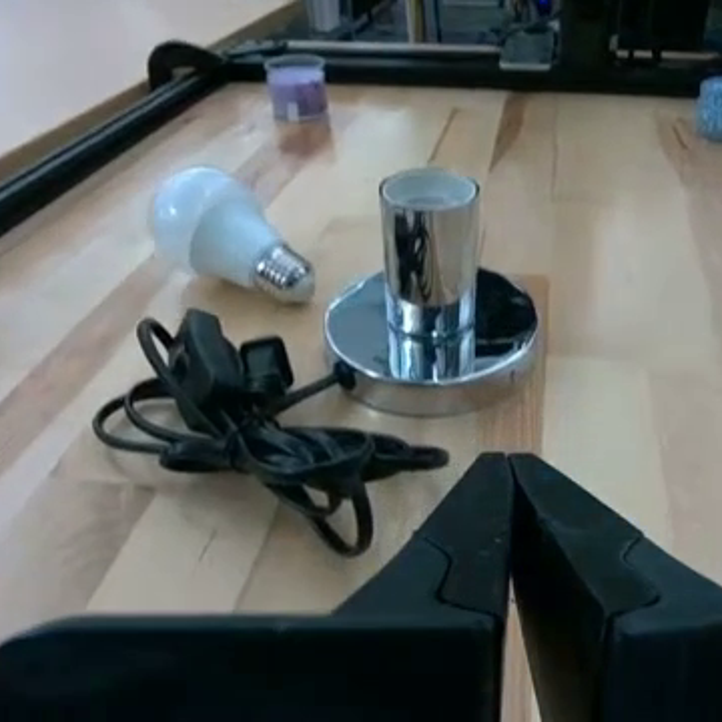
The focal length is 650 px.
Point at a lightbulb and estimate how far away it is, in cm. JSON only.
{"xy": [217, 237], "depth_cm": 31.6}
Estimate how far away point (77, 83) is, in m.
0.64
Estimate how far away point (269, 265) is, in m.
0.31
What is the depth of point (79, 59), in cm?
70.9
